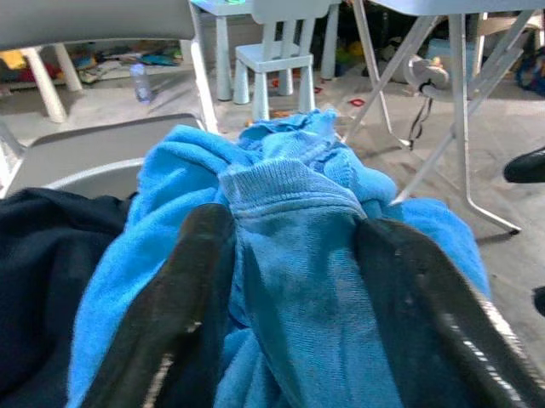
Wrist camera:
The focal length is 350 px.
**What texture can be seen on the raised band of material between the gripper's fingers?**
Fine ribbing

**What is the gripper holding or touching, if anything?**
A blue piece of fabric

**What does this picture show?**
Two dark gripper fingers are at a bunched-up blue cloth, with folding chairs, a small child's chair and table legs on the floor behind.

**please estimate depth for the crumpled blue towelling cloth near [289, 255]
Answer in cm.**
9.7

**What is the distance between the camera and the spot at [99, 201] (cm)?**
19.6

